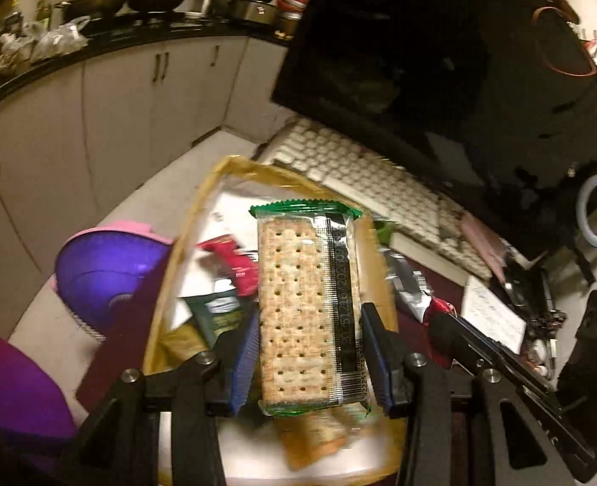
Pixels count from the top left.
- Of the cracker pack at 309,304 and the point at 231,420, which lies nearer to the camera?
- The cracker pack at 309,304.
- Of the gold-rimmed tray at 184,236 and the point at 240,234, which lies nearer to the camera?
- The gold-rimmed tray at 184,236.
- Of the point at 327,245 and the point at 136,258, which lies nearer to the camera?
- The point at 327,245.
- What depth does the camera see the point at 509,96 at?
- 25.7 centimetres.
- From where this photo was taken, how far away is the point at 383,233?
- 31.5 centimetres.
